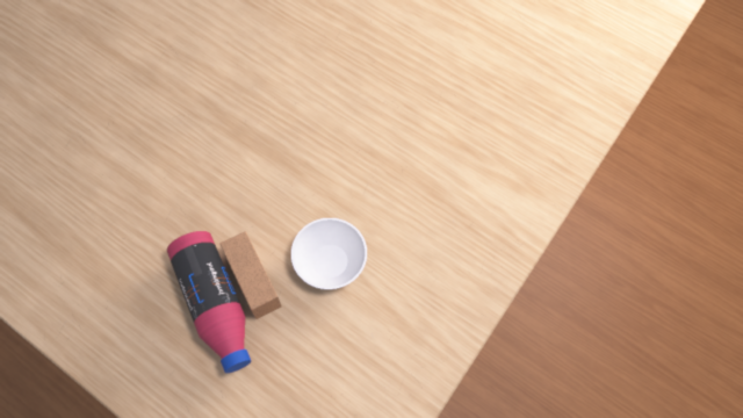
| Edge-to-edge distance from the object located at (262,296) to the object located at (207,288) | 0.5 centimeters |
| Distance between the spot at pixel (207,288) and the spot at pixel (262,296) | 6.0 centimeters |
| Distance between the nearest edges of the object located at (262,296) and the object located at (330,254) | 3.1 centimeters |
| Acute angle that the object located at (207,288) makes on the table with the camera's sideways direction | 64° |
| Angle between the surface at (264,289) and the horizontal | 0° |
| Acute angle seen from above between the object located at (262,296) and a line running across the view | 62° |
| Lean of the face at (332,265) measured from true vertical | 90° |
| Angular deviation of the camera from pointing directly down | 25° |
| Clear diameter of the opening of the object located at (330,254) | 8.3 centimeters |
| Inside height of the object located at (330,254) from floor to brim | 2.9 centimeters |
